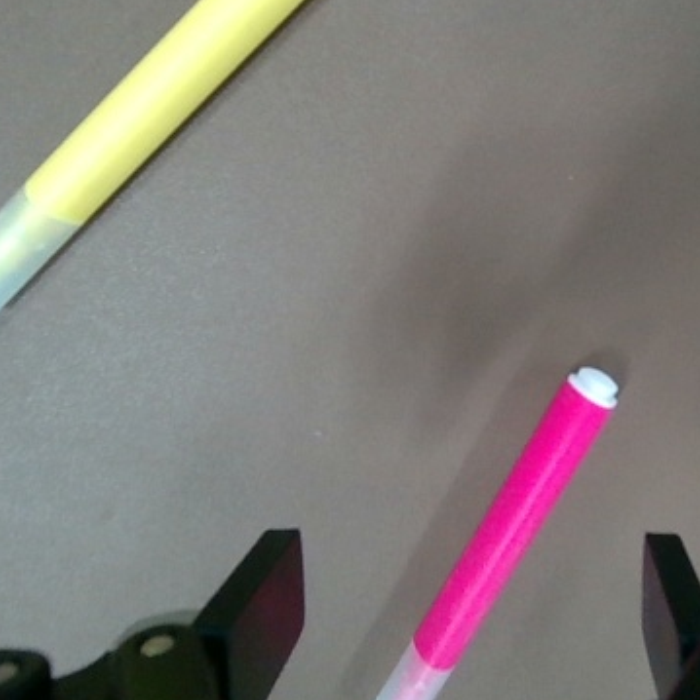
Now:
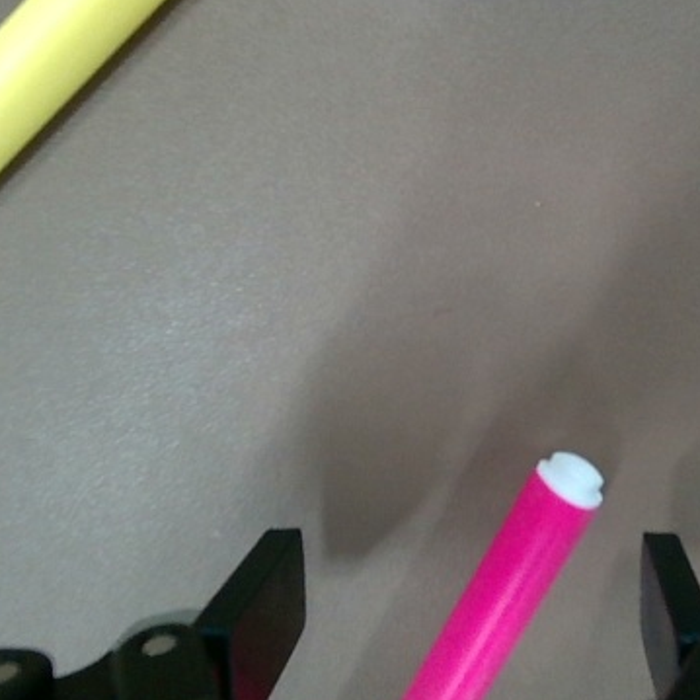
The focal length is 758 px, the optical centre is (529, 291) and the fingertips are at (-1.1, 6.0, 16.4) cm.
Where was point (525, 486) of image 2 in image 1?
[556, 396]
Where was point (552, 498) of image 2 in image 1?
[578, 402]
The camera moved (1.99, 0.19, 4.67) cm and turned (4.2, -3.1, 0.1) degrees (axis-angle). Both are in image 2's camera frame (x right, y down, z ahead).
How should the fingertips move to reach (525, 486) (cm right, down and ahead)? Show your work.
In image 1: (556, 396)
Lens distortion: small
With the camera's turn undone = (556, 396) rotated by (-4.2, 3.1, -0.1) degrees = (598, 454)
Disparity in x = 598 - 525 = 73 px
Pixels from centre = 598 - 529 = 69 px
Depth = (focal length * move right - pixels from centre * move ahead) / disparity = (758 * 1.99 - 69 * 4.67) / 73 = (1508.42 - 322.23) / 73 = 1186.19 / 73 = 16.2 cm
Right of the camera = (x - centre x) * depth / focal length = (525 - 529) * 16.2 / 758 = -0.1 cm
Down from the camera = (y - centre y) * depth / focal length = (486 - 291) * 16.2 / 758 = 4.2 cm
Offset = (right, down, depth) - fingertips = (-0.1, 4.2, 16.2) - (-1.1, 6.0, 16.4) = (1.0, -1.8, -0.2) cm
Would closing now pinch that exact spot? maybe
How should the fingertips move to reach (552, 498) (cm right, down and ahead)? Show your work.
In image 1: (578, 402)
Lens distortion: small
With the camera's turn undone = (578, 402) rotated by (-4.2, 3.1, -0.1) degrees = (621, 460)
Disparity in x = 621 - 552 = 69 px
Pixels from centre = 621 - 529 = 92 px
Depth = (focal length * move right - pixels from centre * move ahead) / disparity = (758 * 1.99 - 92 * 4.67) / 69 = (1508.42 - 429.64) / 69 = 1078.78 / 69 = 15.6 cm
Right of the camera = (x - centre x) * depth / focal length = (552 - 529) * 15.6 / 758 = 0.5 cm
Down from the camera = (y - centre y) * depth / focal length = (498 - 291) * 15.6 / 758 = 4.3 cm
Offset = (right, down, depth) - fingertips = (0.5, 4.3, 15.6) - (-1.1, 6.0, 16.4) = (1.6, -1.7, -0.8) cm
Would closing now pinch that exact spot? maybe
